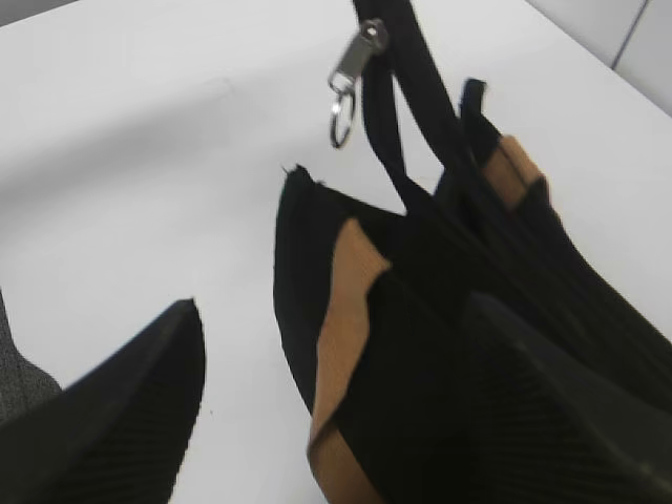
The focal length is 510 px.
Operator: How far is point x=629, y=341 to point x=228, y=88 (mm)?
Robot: My estimate is 416 millimetres.
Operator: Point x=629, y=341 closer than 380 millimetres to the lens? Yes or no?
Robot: Yes
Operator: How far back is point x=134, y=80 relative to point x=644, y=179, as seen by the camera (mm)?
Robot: Estimated 86 millimetres.
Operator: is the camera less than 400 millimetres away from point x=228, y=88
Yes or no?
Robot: No
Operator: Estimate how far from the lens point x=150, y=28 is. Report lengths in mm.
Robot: Maybe 542 millimetres.
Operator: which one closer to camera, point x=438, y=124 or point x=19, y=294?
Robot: Point x=438, y=124 is closer to the camera.
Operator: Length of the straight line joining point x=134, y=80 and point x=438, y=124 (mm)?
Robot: Just about 406 millimetres.
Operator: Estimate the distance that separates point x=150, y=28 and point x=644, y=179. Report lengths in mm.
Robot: About 490 millimetres, straight-line.
